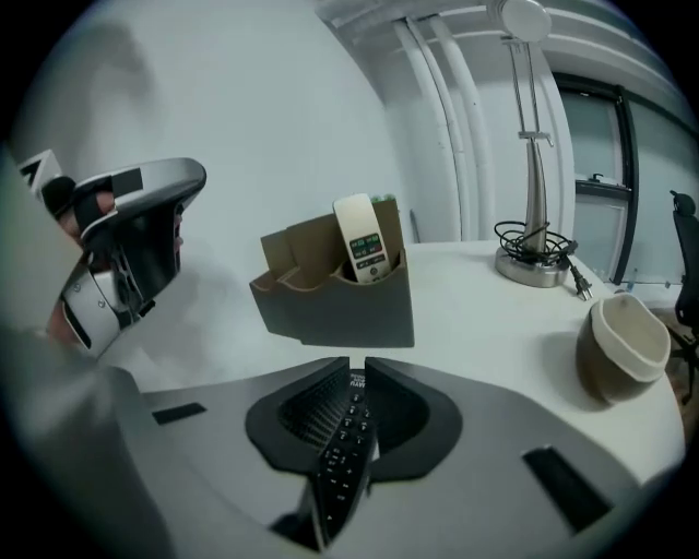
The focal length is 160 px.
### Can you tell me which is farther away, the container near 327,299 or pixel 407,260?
pixel 407,260

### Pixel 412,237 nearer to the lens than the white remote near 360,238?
nope

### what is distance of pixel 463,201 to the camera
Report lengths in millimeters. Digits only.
736

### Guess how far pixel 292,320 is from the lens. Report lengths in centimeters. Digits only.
22.4

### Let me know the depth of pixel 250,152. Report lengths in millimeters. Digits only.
242

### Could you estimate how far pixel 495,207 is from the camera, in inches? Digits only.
27.0

